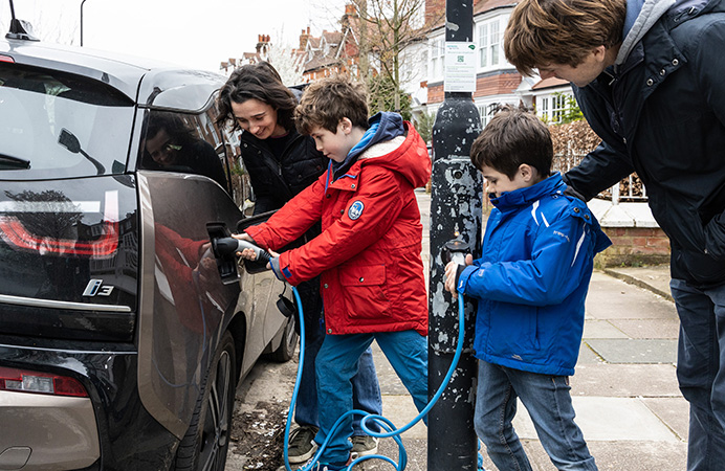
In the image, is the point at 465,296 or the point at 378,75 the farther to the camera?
the point at 378,75

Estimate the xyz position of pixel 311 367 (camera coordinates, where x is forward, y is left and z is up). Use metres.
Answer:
(3.40, 0.26, -0.68)

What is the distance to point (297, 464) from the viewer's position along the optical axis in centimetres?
328

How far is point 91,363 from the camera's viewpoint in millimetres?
1869

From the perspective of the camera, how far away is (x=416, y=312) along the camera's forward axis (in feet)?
9.26

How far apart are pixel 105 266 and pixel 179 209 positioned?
1.30ft

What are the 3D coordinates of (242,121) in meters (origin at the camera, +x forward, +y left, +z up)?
(3.05, 0.55, 0.52)

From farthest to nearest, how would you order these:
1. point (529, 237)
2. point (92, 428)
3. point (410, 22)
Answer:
point (410, 22) > point (529, 237) > point (92, 428)

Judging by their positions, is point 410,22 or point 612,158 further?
point 410,22

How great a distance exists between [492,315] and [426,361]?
2.02ft

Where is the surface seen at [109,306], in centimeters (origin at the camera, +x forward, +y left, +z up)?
(190, 73, -20)

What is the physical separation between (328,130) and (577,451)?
5.17 ft

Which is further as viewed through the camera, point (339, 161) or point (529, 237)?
point (339, 161)

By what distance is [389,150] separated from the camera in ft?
8.99

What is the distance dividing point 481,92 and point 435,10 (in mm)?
4319

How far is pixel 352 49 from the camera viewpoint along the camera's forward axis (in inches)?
1710

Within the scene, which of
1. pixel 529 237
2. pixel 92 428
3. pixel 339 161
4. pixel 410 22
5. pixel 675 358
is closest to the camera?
pixel 92 428

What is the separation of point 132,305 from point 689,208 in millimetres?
1675

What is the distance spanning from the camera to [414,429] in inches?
146

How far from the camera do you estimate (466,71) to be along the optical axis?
8.33 feet

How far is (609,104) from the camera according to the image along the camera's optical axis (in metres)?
2.17

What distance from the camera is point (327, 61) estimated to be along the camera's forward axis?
41.2m

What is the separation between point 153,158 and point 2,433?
3.05 feet
